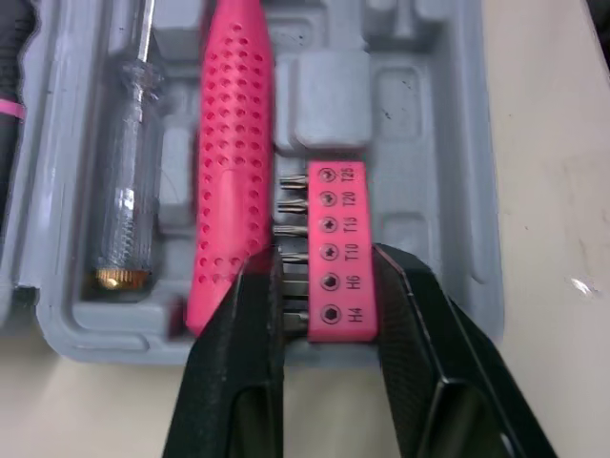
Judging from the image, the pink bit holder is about 4.7 centimeters long.
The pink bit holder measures 1.5 centimeters across.
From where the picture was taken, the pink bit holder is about 9.7 centimeters away.
